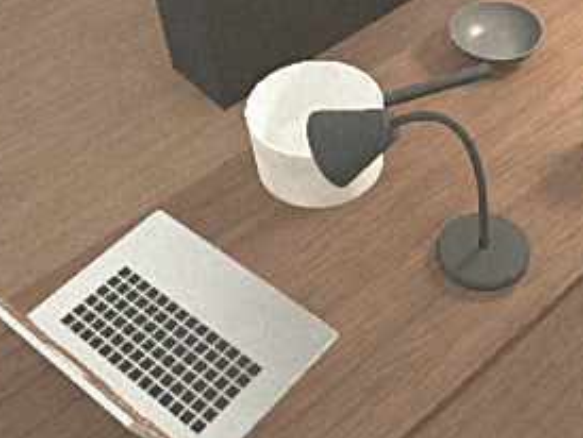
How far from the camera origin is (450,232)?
1.299 metres

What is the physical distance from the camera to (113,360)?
1.238 m

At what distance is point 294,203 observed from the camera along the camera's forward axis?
1382 millimetres

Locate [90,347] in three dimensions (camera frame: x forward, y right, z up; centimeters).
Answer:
(125.5, -25.4, -16.2)

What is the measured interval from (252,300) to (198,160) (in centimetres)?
132.5

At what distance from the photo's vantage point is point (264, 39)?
2.592 metres

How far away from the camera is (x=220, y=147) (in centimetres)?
257.8

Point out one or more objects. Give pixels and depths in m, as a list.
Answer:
- bowl [496, 32]: 1.580 m
- laptop [171, 339]: 1.248 m
- pot [322, 90]: 1.454 m

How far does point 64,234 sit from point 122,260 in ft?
3.762

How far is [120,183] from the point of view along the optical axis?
2.530 metres

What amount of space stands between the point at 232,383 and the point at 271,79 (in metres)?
0.466

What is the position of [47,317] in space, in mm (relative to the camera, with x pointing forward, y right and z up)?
(1293, -317, -127)

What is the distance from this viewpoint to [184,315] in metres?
1.269

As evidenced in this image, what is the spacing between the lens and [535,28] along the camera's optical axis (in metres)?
1.534
